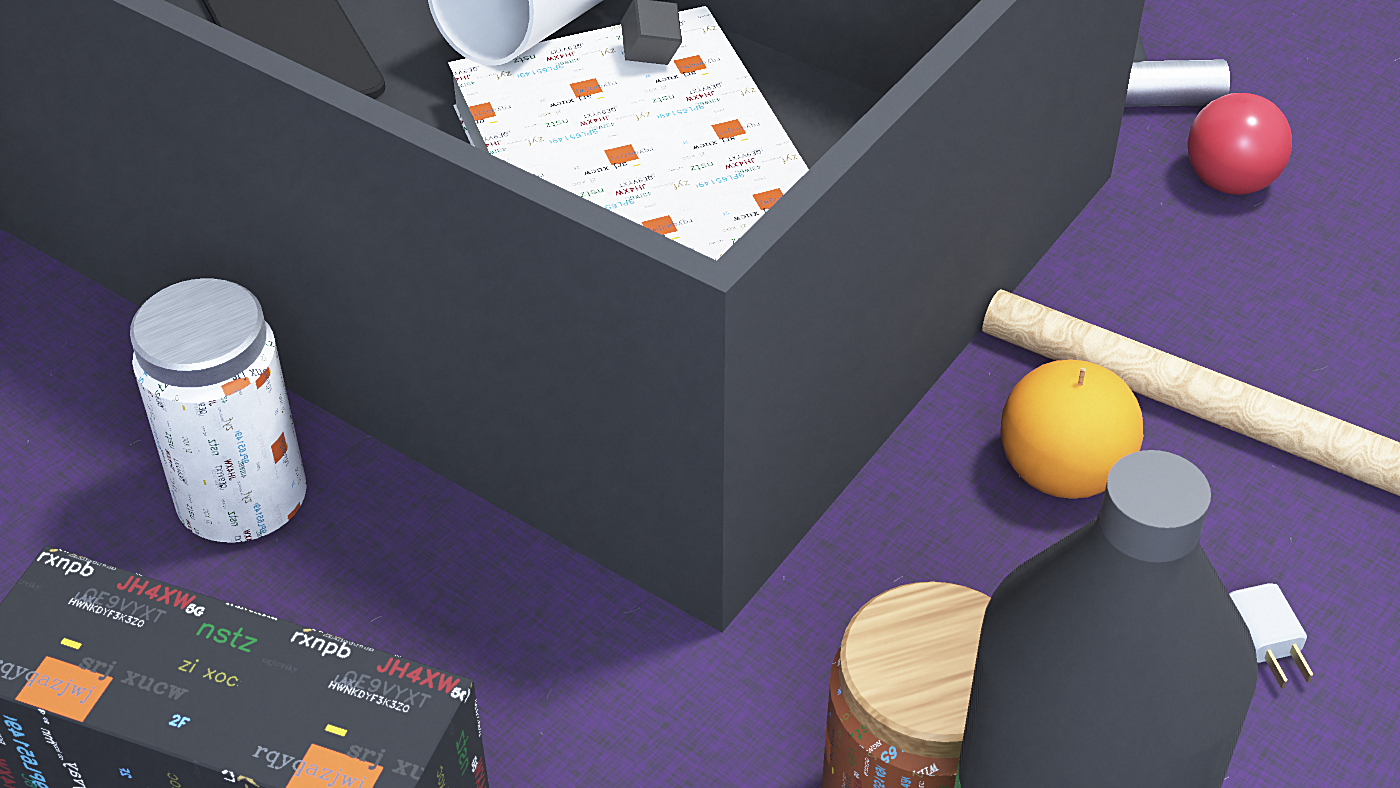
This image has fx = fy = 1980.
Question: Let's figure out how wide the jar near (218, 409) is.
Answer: about 6.2 cm

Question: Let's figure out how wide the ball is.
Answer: about 5.6 cm

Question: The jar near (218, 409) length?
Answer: about 13.2 cm

